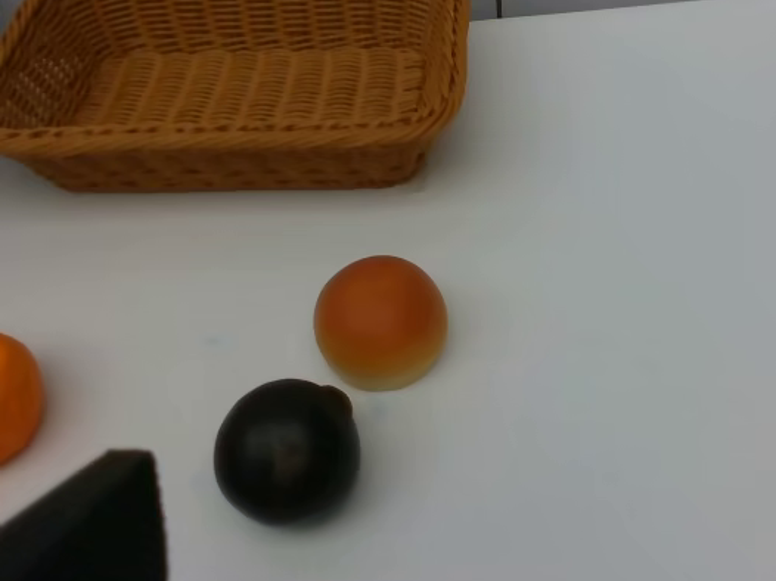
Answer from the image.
If each half of the frame held a separate inventory, which half's inventory, right or left, would be missing the orange at [21, 382]? Answer in JSON.
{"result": "right"}
For an arm entering from the left edge of the camera's view, which of the orange at [21, 382] or the dark fruit at [286, 456] is first in line? Answer in JSON.
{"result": "the orange"}
